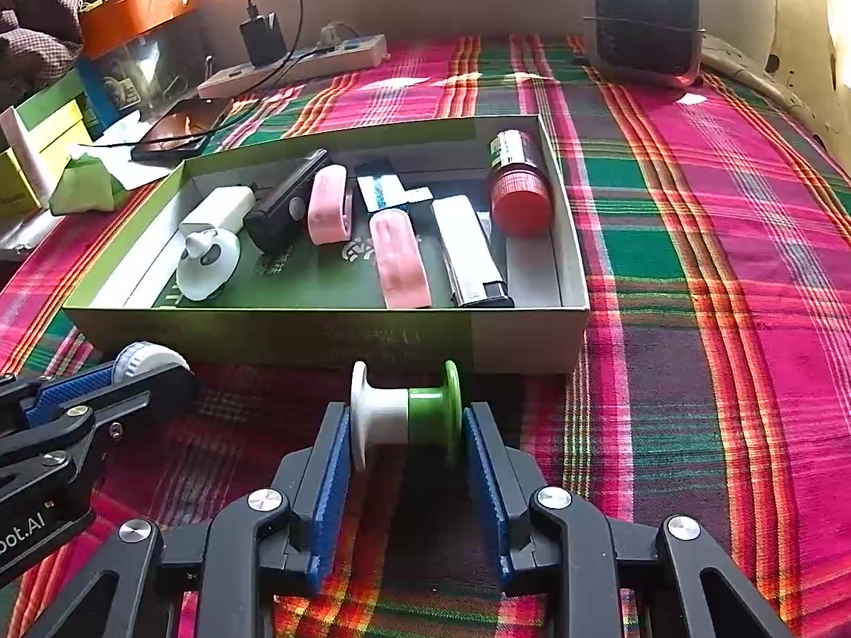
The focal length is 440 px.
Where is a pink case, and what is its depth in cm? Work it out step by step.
Position in the image: (404, 283)
Edges: (376, 264), (420, 255)
Apparent span = √((420 - 376)² + (264 - 255)²) = 45 px
True span ≈ 1.8 cm
Distance = focal length · true span / apparent span = 440 · 1.8 / 45 = 17.6 cm
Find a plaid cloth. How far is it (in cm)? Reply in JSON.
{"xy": [767, 379], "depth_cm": 12.8}
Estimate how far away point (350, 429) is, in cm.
11.4
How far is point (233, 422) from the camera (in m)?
0.163
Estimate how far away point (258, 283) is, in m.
0.215
